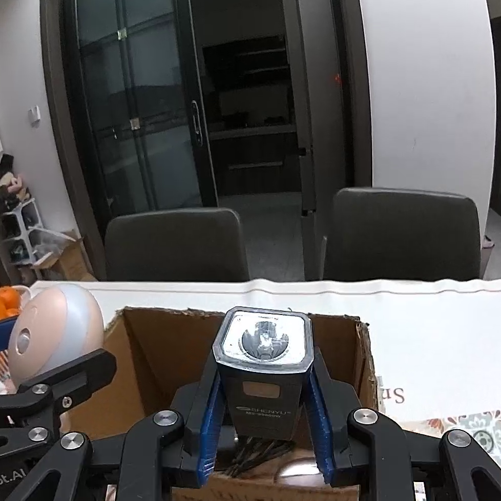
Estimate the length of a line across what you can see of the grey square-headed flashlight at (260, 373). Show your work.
Real span ≈ 2.5 cm
Edges: (219, 370), (307, 377)
Apparent span = √((307 - 219)² + (377 - 370)²) = 88 px
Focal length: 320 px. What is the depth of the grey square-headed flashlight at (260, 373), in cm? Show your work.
Depth = focal length × real span / apparent span = 320 × 2.5 / 88 = 9.1 cm
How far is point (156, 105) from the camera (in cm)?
128.2
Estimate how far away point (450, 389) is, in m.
0.329
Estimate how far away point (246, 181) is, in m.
3.255
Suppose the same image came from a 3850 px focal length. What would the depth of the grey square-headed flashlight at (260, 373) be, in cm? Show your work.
Depth = focal length × real span / apparent span = 3850 × 2.5 / 88 = 109.4 cm
